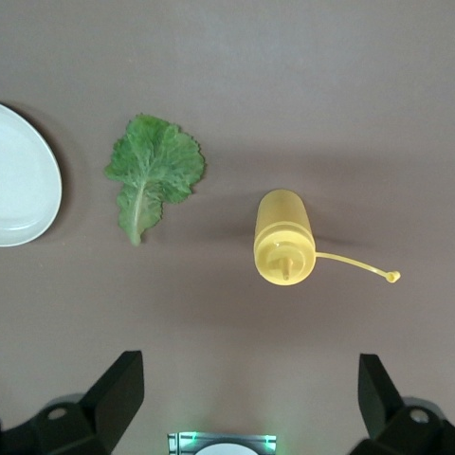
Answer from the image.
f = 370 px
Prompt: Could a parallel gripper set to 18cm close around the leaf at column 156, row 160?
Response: Yes.

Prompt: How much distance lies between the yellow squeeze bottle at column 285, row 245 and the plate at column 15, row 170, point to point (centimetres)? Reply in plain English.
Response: Around 39.8cm.

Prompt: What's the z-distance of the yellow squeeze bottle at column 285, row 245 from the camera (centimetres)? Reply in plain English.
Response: 35.9cm, roughly.

